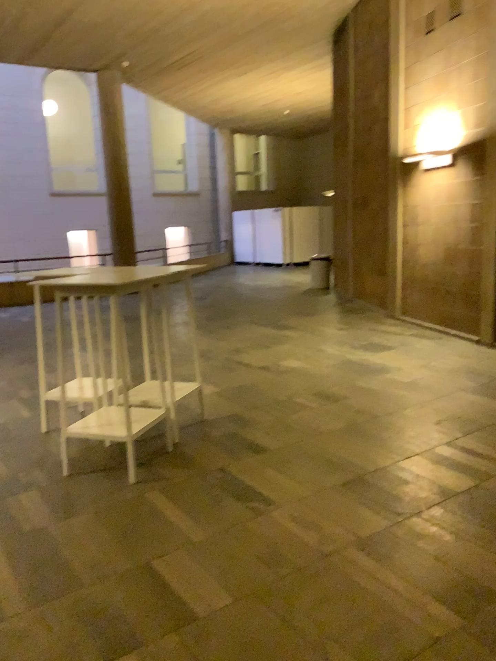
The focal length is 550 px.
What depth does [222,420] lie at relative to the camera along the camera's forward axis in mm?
4133

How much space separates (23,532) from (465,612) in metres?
2.03

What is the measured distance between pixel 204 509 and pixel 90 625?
907 mm

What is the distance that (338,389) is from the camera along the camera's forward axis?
473cm

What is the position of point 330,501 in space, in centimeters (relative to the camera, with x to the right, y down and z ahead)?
(44, 94, 289)

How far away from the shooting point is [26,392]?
4.90 meters

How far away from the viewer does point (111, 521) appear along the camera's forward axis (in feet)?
9.07

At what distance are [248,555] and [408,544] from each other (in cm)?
72

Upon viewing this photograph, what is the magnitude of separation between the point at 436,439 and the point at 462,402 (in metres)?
0.81

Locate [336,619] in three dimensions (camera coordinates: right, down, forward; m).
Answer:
(0.33, 1.10, 2.03)

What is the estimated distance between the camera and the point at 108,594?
2.21m

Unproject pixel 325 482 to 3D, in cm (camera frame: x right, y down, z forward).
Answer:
(44, 90, 309)

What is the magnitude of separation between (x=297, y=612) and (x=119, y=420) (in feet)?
5.73

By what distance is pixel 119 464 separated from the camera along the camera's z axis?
345 centimetres

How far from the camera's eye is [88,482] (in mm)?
3205

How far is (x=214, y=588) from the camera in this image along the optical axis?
222 cm

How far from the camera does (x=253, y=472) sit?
325 cm
